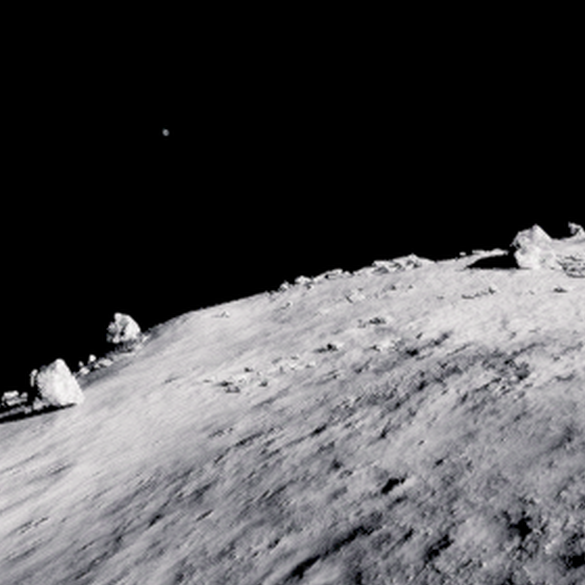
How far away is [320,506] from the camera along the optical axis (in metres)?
11.7

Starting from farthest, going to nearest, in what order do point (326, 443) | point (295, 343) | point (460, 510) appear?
point (295, 343), point (326, 443), point (460, 510)

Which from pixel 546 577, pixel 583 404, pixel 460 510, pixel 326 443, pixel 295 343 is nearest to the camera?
pixel 546 577

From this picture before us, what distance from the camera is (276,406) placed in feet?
80.4

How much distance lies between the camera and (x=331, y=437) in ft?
54.4

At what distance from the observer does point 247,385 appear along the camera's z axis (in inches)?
1187

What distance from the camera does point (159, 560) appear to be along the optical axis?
467 inches

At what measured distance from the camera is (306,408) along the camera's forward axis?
21929mm

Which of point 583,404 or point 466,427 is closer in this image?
point 583,404

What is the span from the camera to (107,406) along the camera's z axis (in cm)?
3247

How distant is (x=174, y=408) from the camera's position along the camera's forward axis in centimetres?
2938

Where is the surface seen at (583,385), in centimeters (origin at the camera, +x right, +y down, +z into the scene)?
(632, 208, 1407)

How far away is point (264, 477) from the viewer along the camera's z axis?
1494 centimetres

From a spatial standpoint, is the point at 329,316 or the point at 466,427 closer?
the point at 466,427

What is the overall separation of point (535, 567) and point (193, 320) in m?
52.5

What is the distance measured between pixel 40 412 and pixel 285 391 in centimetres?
1505

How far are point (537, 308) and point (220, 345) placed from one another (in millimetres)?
20609

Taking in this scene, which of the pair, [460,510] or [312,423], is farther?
[312,423]

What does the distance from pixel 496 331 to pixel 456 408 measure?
1556cm

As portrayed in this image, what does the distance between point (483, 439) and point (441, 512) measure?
3.42 m

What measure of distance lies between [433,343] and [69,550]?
1971 cm

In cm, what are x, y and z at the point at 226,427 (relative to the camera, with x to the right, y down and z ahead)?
(-226, 483, 2294)

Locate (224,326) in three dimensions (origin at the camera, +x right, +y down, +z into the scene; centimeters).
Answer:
(-529, 313, 5338)
